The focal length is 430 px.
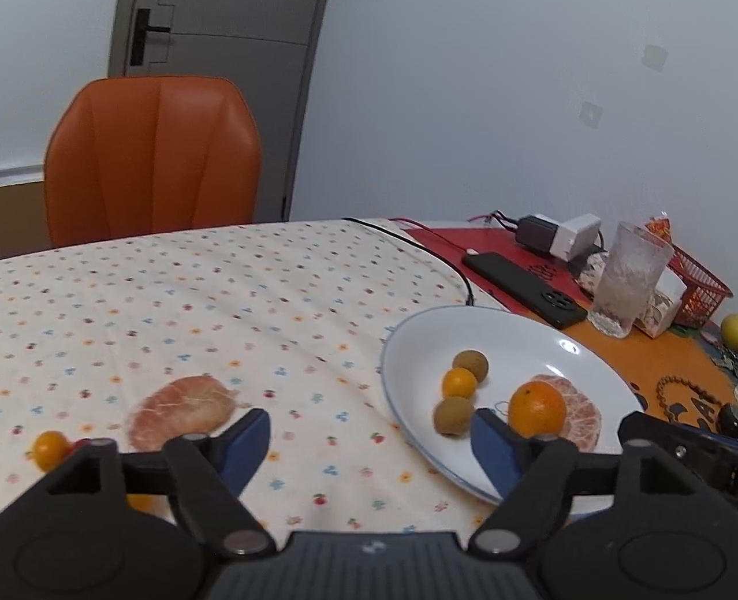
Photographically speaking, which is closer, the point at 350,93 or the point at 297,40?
the point at 350,93

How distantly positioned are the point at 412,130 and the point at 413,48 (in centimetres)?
27.5

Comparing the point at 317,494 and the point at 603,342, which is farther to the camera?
the point at 603,342

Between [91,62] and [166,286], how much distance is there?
4.938ft

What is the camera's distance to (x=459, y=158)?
110.6cm

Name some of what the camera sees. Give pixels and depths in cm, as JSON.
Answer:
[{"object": "worktop", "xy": [147, 304], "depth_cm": 33.1}]

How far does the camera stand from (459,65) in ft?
3.42

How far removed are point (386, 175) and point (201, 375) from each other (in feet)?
4.02

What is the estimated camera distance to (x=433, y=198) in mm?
1213

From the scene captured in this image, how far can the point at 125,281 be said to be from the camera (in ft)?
1.16

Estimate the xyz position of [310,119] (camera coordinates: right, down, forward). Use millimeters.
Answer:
(-255, -795, 1761)

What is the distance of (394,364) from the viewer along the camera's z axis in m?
0.28

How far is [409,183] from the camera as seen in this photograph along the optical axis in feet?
4.23

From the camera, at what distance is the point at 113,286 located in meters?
0.34

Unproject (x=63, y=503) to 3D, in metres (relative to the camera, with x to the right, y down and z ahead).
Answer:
(-0.056, 0.037, 0.058)

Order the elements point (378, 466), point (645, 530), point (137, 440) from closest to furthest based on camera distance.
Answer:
point (645, 530) → point (137, 440) → point (378, 466)

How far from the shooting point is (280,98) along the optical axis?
1716mm

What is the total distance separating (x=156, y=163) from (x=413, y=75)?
806 mm
